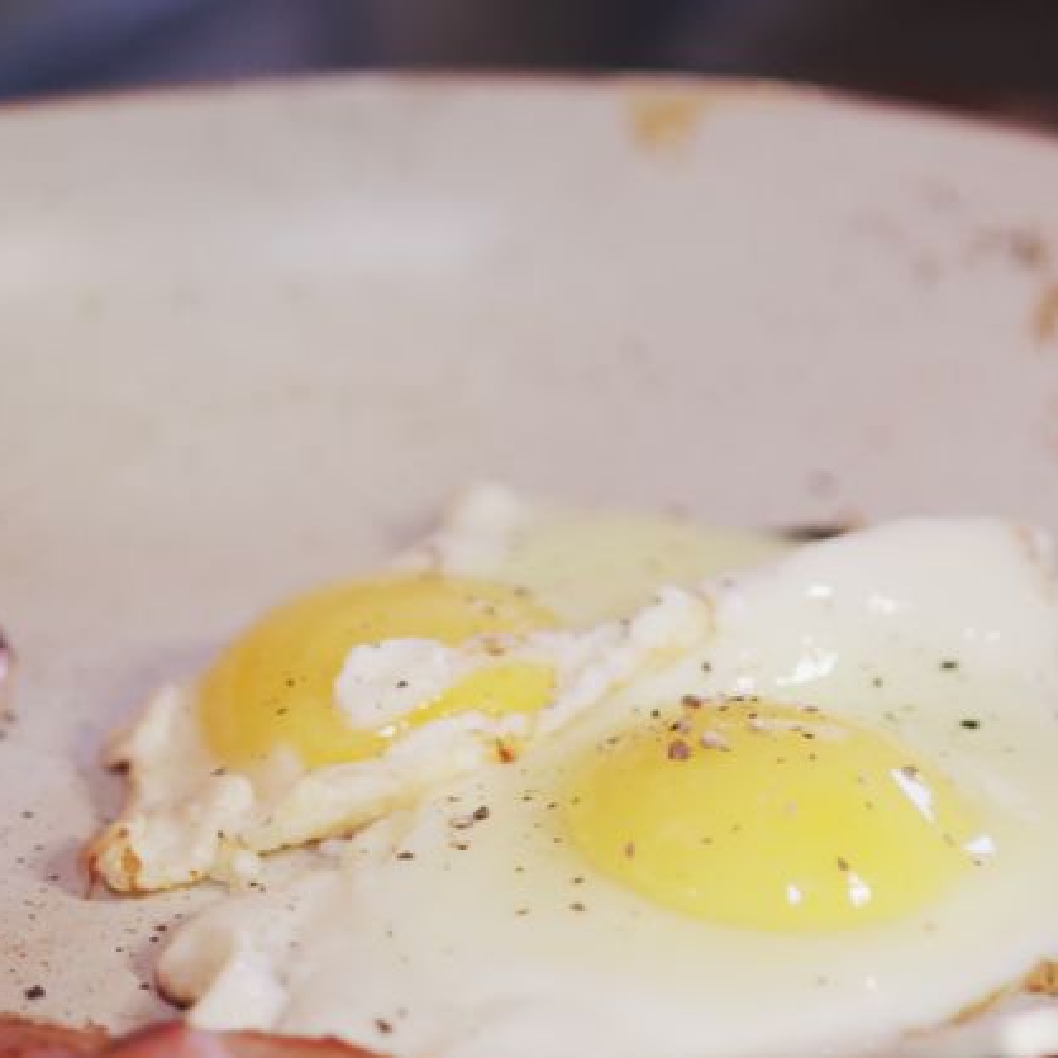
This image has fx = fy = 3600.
distance the egg yolk near (x=775, y=818) and the fried egg near (x=699, y=821)
Give it in centimeters.
Answer:
around 0.7 cm
How long is it, the egg yolk near (x=775, y=818) in centimeters?
Answer:
around 4.2 cm
